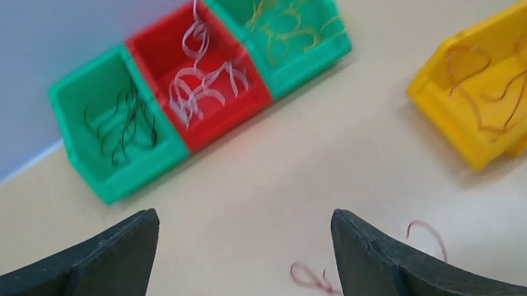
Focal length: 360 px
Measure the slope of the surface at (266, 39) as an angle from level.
8 degrees
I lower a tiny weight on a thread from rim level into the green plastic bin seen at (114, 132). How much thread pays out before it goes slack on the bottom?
0.071 m
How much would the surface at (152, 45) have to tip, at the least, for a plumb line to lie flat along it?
8 degrees
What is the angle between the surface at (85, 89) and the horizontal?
87 degrees
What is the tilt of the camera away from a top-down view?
33 degrees
